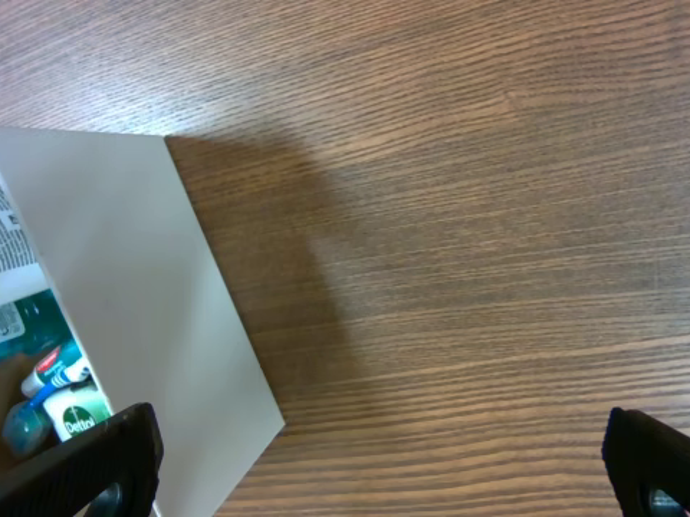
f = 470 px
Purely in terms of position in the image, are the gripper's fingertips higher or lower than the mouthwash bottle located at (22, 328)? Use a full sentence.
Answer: In the image, the gripper's fingertips appear lower than the mouthwash bottle located at (22, 328).
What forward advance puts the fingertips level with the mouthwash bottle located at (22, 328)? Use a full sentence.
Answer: The approach-axis offset between the TCP and the mouthwash bottle located at (22, 328) is 14.4 centimeters.
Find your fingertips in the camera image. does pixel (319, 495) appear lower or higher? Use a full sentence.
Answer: In the camera image, pixel (319, 495) appears lower than the fingertips.
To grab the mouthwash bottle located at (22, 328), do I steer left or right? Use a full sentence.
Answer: Compared with the jaws, the mouthwash bottle located at (22, 328) is off to the left.
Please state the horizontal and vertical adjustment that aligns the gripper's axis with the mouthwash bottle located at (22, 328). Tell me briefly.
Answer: Move 20.8 centimeters left and 7.1 centimeters down.
